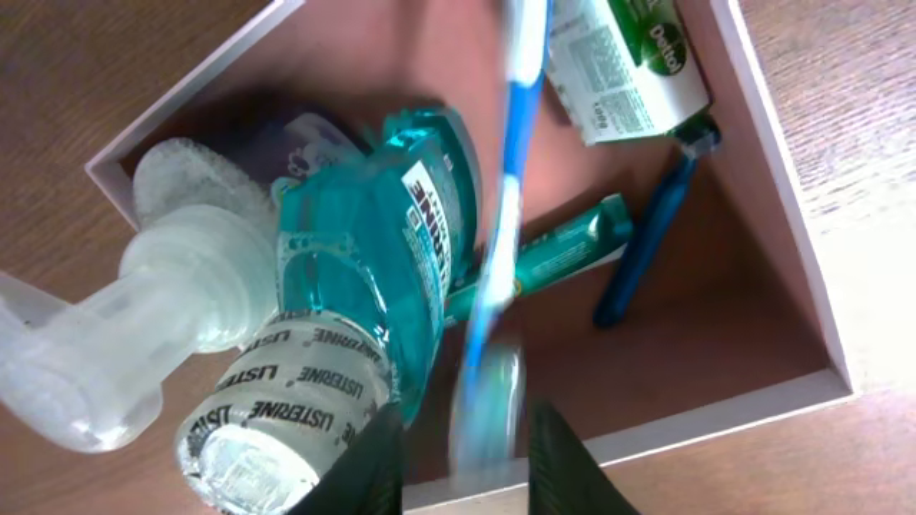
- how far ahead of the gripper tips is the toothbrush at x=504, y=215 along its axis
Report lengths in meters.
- 0.148 meters
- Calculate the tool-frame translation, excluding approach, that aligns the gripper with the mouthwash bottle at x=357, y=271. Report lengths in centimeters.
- left by 2.2 centimeters / up by 2.4 centimeters
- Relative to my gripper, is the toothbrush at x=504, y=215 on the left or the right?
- right
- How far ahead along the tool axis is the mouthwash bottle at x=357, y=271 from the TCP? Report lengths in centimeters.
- 2.3 centimeters
